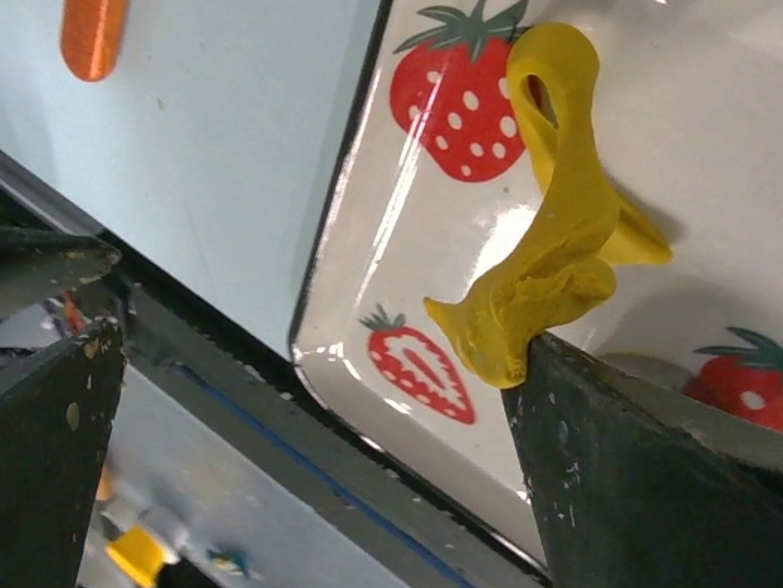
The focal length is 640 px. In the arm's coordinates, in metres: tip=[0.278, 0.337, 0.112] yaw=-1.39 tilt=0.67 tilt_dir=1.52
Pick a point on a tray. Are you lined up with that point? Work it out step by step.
Tray: at (764, 118)
Spot straight below the gripper: (485, 156)
Gap right in the picture ≈ 0.065 m
Gap up in the picture ≈ 0.037 m
Picture right, in the arm's axes = (cos(yaw), sin(yaw)) = (cos(-1.39), sin(-1.39)) = (0.180, -0.984)
Picture up, in the arm's axes = (-sin(yaw), cos(yaw)) = (0.984, 0.180)
Move = gap right × picture right + gap up × picture up = 0.065 × (0.180, -0.984) + 0.037 × (0.984, 0.180) = (0.048, -0.057) m
Goal = tip + move = (0.278, 0.337) + (0.048, -0.057) = (0.326, 0.280) m
Distance to move = √(0.048² + (-0.057)²) = 0.075 m
Lined up (within 0.02 m)? 0.075 ≥ 0.02, so no
